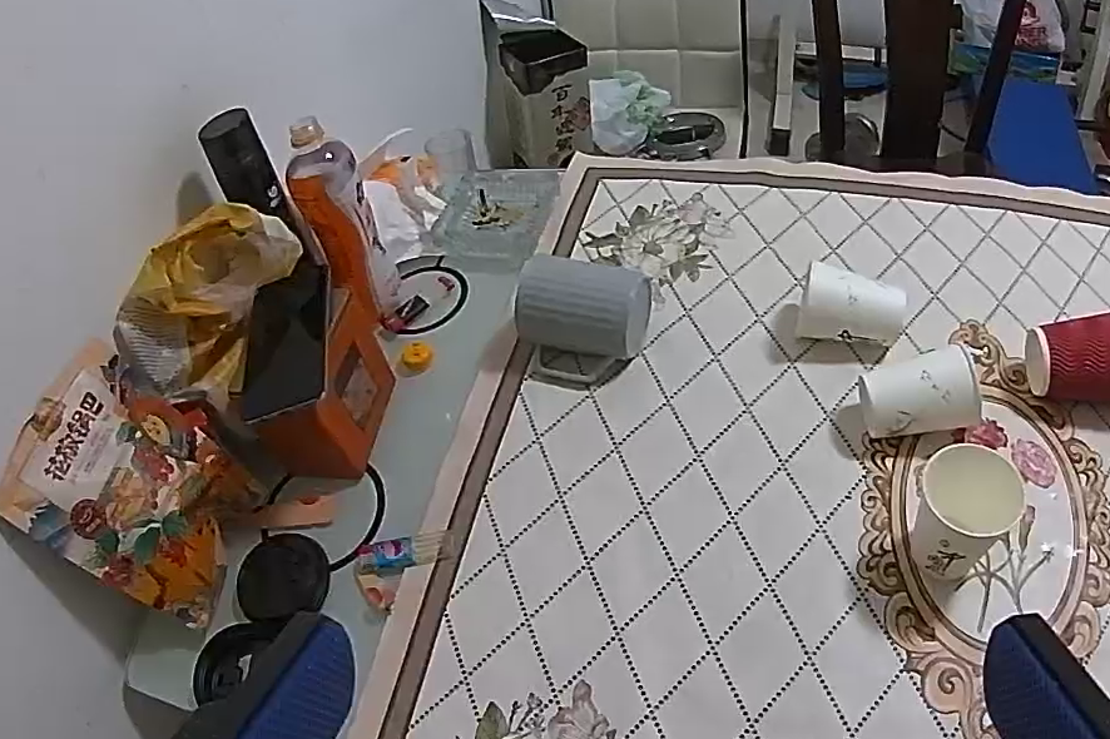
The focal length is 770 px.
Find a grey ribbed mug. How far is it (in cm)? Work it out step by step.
Position in the image: (570, 304)
Edges: (575, 352), (589, 262)
Size in pixels = √((589 − 575)² + (352 − 262)²) = 91 px
True size ≈ 7.9 cm
Distance = focal length × true size ÷ size in pixels = 770 × 7.9 ÷ 91 = 66.8 cm
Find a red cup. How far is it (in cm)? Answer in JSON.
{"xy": [1106, 355], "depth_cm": 57.5}
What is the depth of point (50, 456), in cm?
44.4
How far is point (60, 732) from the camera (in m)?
0.45
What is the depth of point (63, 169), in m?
0.45
